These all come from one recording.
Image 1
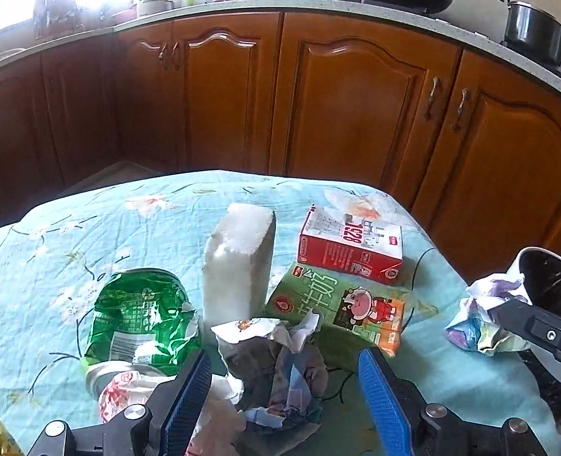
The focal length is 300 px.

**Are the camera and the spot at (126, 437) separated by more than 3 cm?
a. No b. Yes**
b.

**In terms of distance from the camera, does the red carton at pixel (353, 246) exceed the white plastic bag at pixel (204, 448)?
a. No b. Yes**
b.

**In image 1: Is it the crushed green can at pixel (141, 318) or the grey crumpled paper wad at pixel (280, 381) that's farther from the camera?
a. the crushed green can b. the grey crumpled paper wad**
a.

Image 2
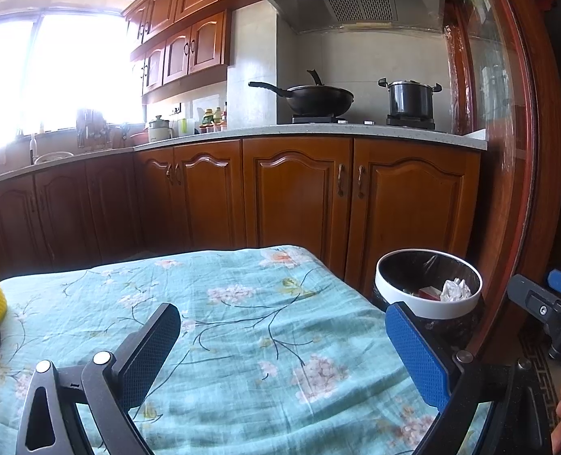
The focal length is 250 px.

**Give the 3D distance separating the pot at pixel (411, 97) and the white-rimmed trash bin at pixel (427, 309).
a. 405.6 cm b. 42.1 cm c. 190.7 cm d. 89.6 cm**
d.

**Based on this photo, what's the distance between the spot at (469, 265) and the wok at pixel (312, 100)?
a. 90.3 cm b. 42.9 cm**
a.

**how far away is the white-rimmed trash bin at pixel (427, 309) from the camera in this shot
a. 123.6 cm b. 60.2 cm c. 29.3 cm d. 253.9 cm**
c.

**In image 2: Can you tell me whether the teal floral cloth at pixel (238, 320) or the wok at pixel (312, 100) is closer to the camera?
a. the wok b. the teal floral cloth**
b.

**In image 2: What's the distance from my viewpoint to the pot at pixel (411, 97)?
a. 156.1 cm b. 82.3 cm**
b.

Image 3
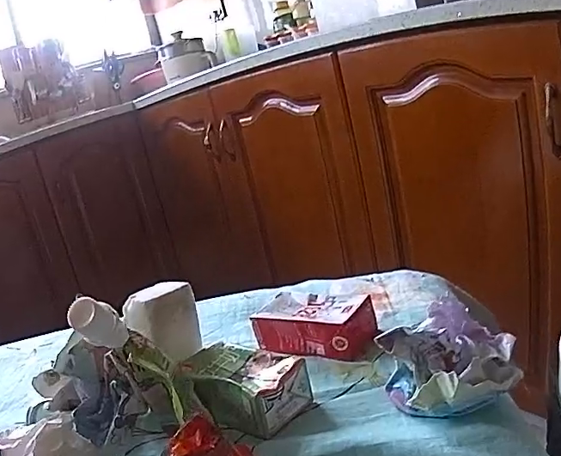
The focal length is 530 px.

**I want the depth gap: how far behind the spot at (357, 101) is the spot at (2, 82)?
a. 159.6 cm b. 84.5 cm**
b.

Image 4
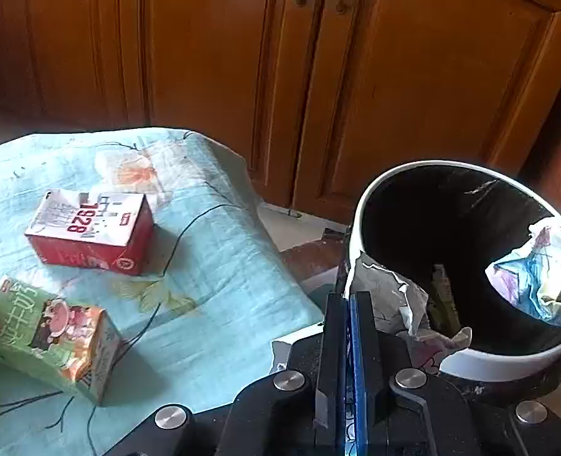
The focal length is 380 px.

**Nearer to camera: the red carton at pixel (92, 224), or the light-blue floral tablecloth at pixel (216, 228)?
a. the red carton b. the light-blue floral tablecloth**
a.

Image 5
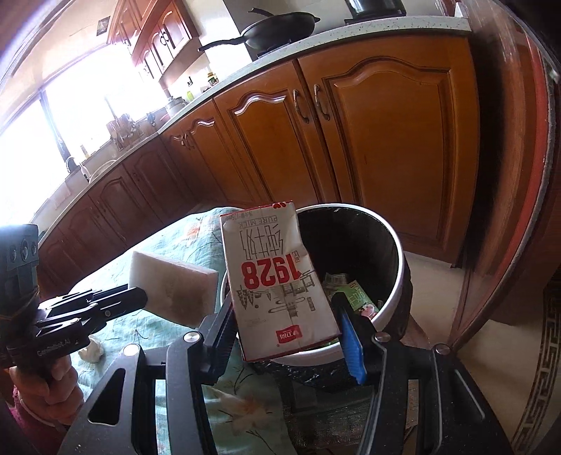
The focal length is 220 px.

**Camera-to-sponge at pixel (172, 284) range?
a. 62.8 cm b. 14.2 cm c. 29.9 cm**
b.

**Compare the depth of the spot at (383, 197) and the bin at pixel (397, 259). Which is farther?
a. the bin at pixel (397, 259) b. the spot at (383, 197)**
b.

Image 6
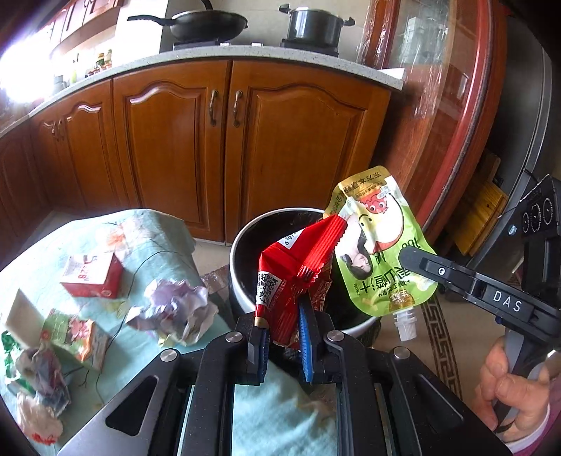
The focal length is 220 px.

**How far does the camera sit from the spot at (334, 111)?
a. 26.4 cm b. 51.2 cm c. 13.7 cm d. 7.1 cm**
b.

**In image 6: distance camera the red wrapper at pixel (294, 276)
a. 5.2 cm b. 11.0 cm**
b.

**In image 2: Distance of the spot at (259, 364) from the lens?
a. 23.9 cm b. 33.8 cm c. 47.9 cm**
a.

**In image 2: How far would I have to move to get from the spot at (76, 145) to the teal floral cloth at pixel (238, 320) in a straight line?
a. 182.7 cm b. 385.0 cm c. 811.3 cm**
a.

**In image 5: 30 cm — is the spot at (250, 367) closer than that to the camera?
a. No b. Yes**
b.

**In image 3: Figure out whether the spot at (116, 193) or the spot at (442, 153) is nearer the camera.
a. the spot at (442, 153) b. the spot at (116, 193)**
a.

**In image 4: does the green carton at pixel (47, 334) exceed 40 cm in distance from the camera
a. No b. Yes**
a.

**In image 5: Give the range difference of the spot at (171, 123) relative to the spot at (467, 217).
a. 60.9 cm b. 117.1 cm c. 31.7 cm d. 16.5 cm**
a.

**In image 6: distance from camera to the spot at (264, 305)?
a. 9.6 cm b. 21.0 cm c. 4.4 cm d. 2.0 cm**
a.

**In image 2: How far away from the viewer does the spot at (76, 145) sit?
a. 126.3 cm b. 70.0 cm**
a.

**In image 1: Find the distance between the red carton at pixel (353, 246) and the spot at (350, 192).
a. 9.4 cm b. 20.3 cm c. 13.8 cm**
c.

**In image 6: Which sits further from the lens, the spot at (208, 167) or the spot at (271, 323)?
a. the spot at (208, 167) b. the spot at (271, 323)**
a.

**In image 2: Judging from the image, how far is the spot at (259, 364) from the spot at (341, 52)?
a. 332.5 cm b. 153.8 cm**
b.

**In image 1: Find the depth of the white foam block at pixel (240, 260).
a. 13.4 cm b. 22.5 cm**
a.

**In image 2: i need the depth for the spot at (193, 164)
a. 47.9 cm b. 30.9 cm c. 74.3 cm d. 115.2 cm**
d.

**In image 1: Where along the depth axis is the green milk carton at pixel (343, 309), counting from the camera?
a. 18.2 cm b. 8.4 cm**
a.

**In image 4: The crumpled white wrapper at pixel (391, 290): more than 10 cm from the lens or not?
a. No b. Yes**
b.

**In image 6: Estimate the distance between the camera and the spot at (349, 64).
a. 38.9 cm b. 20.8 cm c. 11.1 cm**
a.

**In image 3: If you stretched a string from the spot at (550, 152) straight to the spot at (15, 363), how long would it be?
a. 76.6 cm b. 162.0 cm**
a.

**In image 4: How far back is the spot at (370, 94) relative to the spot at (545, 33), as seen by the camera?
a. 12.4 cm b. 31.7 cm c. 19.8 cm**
c.

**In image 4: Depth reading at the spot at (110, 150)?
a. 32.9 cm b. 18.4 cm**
a.

